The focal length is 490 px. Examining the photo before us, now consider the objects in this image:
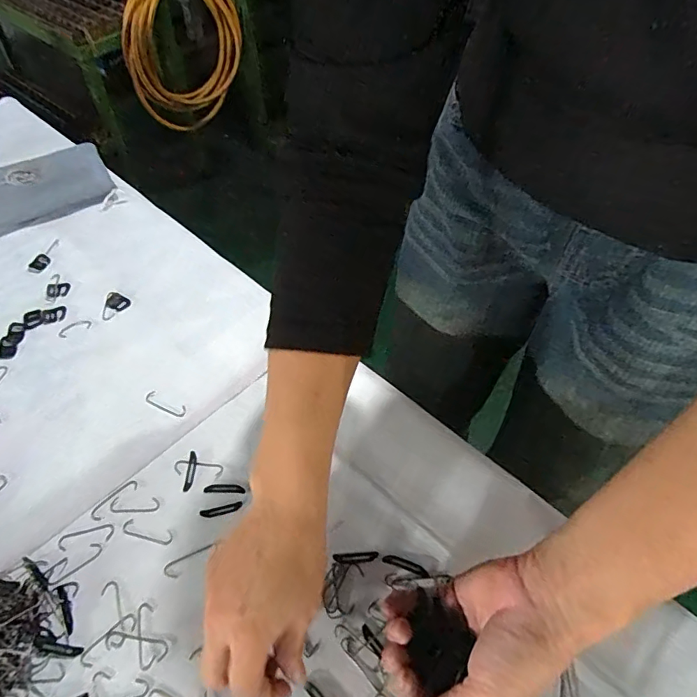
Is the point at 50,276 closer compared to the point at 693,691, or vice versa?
the point at 693,691

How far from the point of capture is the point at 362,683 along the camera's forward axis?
1.068ft

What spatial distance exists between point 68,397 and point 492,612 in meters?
0.388

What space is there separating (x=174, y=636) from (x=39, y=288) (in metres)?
0.395

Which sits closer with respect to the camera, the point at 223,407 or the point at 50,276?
the point at 223,407

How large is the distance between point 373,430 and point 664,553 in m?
0.223

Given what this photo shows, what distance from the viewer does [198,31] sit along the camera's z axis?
2057 millimetres

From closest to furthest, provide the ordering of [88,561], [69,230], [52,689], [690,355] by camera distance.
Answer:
[52,689] < [88,561] < [690,355] < [69,230]

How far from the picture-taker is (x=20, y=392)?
1.419ft

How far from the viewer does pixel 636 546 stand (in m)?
0.263

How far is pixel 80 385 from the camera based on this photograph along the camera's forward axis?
0.442 metres

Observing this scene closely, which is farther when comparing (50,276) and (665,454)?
(50,276)

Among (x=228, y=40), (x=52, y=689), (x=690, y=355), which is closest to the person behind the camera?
(x=52, y=689)

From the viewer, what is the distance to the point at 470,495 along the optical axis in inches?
15.95

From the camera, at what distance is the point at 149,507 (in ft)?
1.256

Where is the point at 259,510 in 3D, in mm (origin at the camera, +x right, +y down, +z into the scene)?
(-54, 95, 281)

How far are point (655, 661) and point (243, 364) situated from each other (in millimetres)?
376

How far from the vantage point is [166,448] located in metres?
0.412

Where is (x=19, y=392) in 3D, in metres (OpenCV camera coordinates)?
(-0.316, 0.042, 0.432)

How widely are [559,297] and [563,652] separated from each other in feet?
0.989

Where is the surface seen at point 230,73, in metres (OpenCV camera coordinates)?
(-0.367, -0.834, 1.430)

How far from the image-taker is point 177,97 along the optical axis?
4.580 ft

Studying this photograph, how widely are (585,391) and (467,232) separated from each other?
0.577ft
